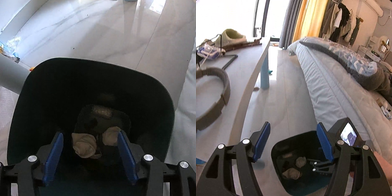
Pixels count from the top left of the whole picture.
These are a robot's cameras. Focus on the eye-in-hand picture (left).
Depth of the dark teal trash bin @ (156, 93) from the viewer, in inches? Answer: Depth: 6.3in.
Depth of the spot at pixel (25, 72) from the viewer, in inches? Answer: Depth: 9.8in.
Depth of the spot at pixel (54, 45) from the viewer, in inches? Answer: Depth: 20.5in.
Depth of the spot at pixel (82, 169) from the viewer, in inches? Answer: Depth: 13.2in.
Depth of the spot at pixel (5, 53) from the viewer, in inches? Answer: Depth: 17.3in.
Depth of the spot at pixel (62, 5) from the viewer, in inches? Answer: Depth: 23.0in.
